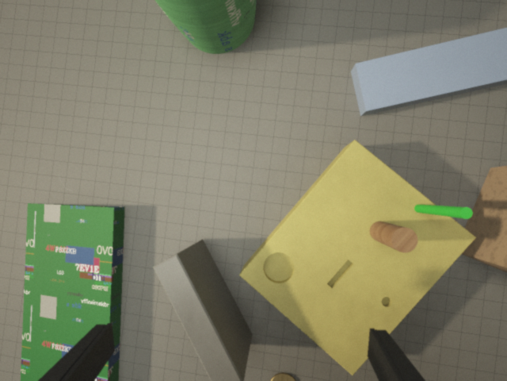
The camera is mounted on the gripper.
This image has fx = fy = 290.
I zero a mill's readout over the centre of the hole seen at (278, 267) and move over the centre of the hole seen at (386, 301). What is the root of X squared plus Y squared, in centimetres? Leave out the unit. 6.7
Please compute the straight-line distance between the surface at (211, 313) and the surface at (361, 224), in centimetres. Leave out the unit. 10.1
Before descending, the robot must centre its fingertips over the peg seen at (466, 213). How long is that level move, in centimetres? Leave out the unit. 10.7
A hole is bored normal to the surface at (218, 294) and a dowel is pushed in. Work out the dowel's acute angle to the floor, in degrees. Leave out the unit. 0
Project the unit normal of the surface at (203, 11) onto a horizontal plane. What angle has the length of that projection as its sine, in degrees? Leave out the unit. 87
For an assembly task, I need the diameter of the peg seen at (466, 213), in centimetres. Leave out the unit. 0.5
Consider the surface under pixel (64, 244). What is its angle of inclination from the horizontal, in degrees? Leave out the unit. 11
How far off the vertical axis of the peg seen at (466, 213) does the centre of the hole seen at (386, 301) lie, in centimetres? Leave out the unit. 5.8
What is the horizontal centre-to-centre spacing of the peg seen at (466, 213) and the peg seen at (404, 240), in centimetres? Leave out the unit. 2.6
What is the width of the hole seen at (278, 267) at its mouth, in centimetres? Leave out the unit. 1.9
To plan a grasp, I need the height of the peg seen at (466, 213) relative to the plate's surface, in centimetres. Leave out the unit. 4.4
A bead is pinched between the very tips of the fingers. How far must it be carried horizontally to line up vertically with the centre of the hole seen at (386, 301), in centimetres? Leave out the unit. 7.9
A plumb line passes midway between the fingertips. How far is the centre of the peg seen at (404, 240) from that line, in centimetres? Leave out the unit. 8.1
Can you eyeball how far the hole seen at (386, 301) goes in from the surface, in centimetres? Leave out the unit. 0.4
